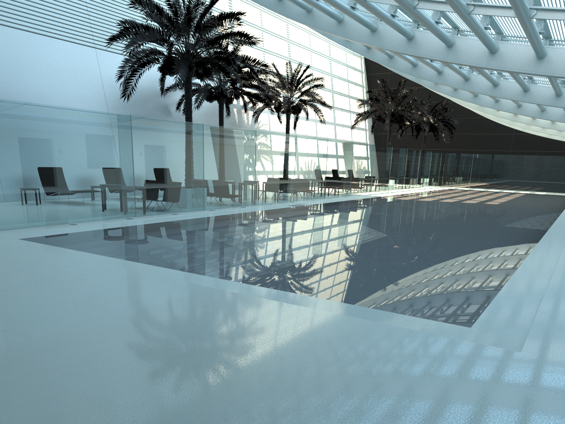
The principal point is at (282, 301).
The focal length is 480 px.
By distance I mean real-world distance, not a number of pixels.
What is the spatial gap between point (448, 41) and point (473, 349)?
8.63 meters

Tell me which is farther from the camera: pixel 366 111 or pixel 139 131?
pixel 366 111

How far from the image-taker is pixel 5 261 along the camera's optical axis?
24.4 feet

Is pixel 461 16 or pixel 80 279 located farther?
pixel 461 16

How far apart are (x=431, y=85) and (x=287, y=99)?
7153mm

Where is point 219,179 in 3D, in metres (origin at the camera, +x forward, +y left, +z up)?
(15.97, 2.10, 4.04)

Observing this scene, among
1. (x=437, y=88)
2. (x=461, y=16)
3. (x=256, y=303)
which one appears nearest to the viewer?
(x=256, y=303)

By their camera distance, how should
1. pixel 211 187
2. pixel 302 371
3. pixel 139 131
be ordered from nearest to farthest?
1. pixel 302 371
2. pixel 139 131
3. pixel 211 187

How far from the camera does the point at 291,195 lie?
20.0 meters

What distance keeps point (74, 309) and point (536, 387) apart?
14.9 ft

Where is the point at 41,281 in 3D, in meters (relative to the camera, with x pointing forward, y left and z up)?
(6.33, 3.18, 0.26)

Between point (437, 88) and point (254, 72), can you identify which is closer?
point (254, 72)

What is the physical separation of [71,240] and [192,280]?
4.26m

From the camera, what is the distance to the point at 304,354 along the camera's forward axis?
13.9 feet

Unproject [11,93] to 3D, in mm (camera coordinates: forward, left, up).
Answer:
(16344, 9214, 7062)

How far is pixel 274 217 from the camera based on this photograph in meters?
14.8

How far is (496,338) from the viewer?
16.1 feet

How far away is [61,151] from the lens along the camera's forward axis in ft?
36.4

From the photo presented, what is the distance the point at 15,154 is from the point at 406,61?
41.1 ft

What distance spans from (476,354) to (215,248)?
6.00 metres

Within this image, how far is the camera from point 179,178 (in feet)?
47.3

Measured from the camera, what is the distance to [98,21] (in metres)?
19.4

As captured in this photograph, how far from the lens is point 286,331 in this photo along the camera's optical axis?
481cm
